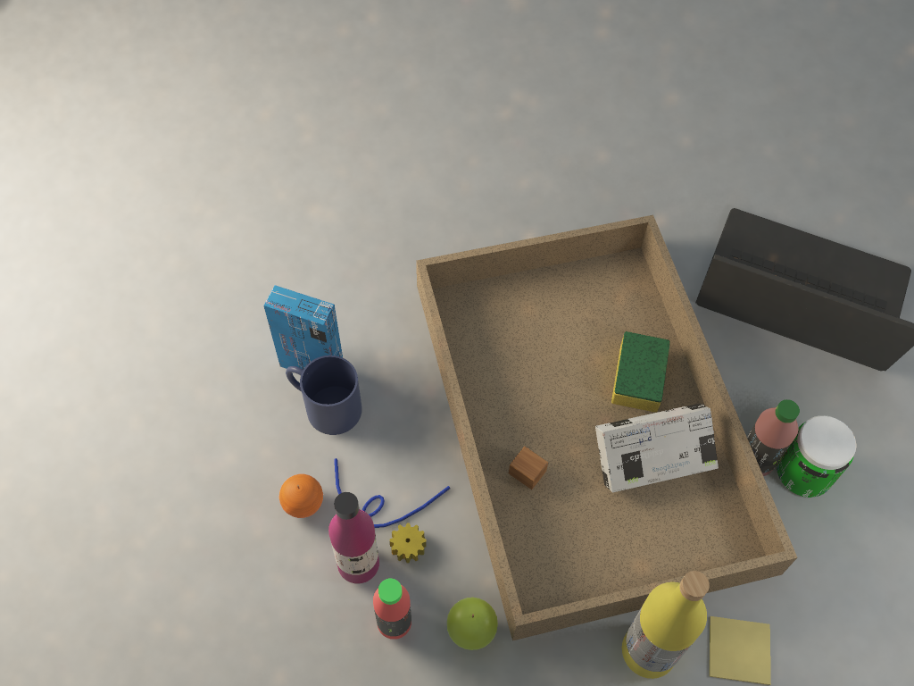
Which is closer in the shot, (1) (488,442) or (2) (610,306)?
(1) (488,442)

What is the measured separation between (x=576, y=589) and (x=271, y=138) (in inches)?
38.15

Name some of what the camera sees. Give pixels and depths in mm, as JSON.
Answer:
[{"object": "bottle", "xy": [392, 609], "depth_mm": 1340}, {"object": "tile", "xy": [740, 650], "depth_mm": 1436}]

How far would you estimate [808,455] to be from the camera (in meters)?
1.467

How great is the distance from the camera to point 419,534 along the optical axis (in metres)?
1.494

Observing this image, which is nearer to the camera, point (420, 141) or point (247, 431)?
point (247, 431)

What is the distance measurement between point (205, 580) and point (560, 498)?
52.3cm

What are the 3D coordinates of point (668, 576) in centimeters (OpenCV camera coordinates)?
(30.1, 33.2, 148.8)

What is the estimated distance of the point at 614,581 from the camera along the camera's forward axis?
1.483 meters

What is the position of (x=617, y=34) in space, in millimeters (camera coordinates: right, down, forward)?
(312, -600, 2035)

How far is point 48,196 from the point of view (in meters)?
1.815

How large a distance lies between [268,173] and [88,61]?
451mm

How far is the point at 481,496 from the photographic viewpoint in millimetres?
1469

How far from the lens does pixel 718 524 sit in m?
1.529

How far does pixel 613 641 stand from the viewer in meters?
1.444

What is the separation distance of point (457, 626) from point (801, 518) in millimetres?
541

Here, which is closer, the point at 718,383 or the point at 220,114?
the point at 718,383

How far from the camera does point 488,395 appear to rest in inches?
64.18
